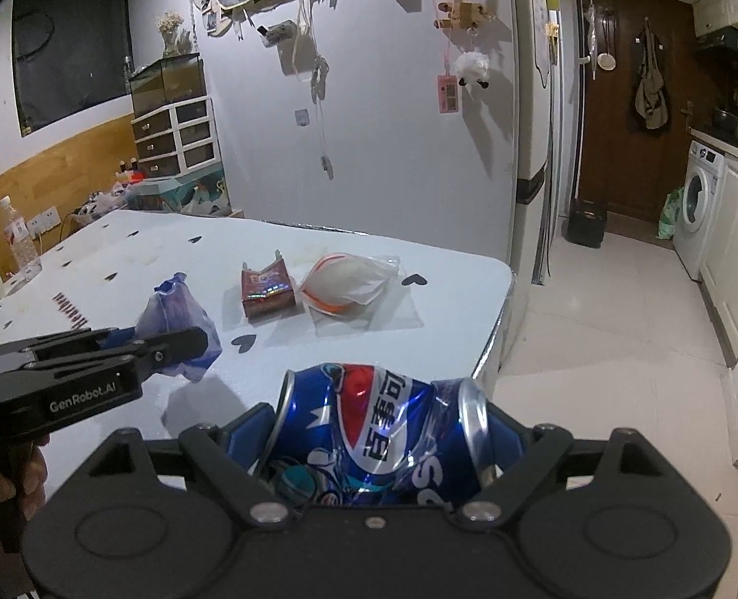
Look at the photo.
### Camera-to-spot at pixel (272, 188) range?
approximately 1.31 m

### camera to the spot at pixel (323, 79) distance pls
approximately 0.96 m

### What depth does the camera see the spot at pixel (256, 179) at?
approximately 1.33 m

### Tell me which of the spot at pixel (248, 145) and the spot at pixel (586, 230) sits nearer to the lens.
the spot at pixel (248, 145)

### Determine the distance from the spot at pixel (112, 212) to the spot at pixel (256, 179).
approximately 0.57 m

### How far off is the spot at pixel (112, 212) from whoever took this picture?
approximately 0.95 m

